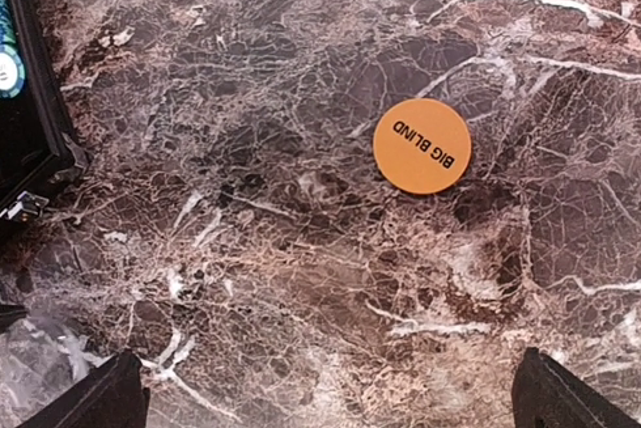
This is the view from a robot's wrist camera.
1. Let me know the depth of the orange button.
21.9 centimeters
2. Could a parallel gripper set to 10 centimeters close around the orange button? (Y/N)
Y
